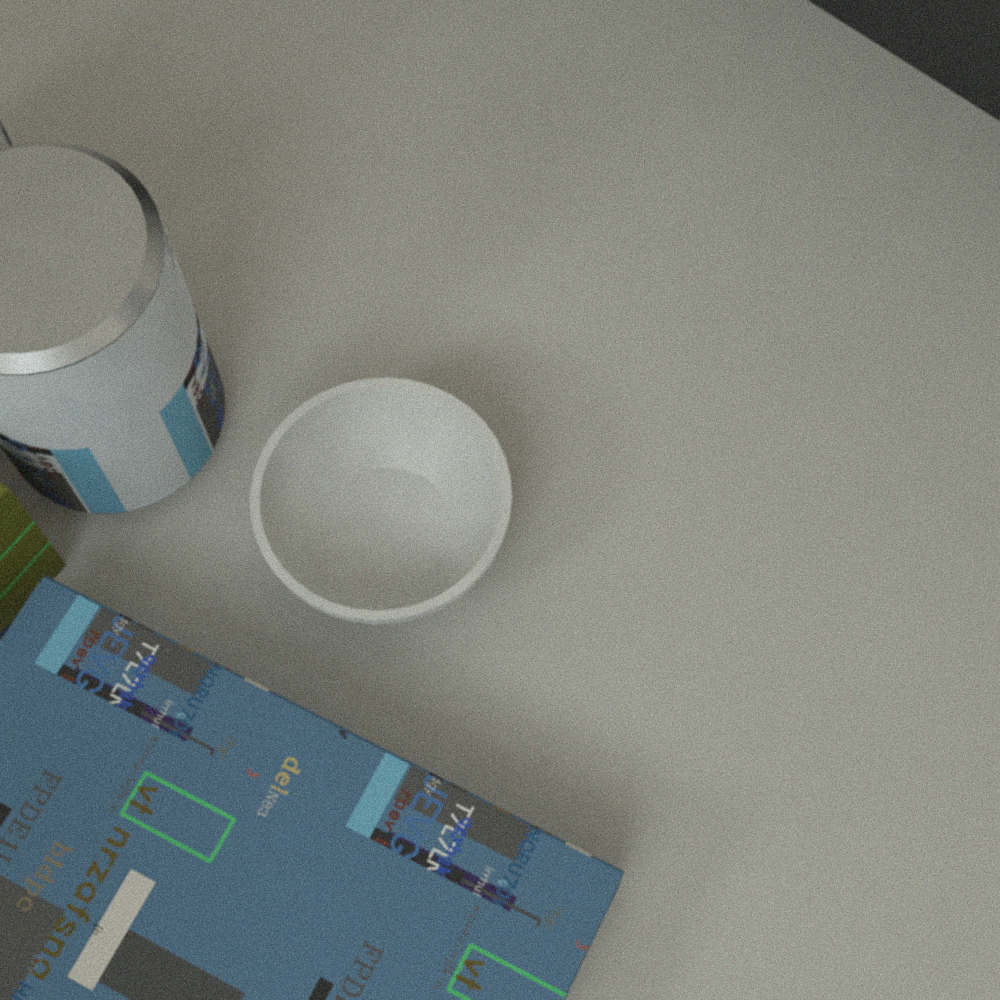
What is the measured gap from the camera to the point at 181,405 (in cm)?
49.4

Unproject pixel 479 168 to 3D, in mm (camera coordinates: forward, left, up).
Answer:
(581, 7, 119)

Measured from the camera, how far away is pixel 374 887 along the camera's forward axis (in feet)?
1.486

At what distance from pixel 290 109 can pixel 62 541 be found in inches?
7.15

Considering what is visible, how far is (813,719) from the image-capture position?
50.4 cm

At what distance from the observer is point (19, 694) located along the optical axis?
47.5 centimetres

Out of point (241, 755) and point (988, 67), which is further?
point (988, 67)

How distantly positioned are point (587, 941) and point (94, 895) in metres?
0.139

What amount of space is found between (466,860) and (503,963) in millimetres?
30

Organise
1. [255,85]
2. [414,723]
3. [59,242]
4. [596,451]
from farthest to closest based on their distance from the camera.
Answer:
[255,85], [596,451], [414,723], [59,242]

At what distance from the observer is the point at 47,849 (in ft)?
1.502

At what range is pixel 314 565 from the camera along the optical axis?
1.691ft

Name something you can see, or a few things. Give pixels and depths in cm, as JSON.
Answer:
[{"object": "bowl", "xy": [381, 500], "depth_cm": 52.8}]

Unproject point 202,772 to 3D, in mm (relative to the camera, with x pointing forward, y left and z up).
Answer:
(466, 86, -79)

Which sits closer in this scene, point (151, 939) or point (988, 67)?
point (151, 939)

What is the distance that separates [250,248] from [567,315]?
115 millimetres

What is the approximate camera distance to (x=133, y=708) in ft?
1.552

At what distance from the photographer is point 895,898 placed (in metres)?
0.483
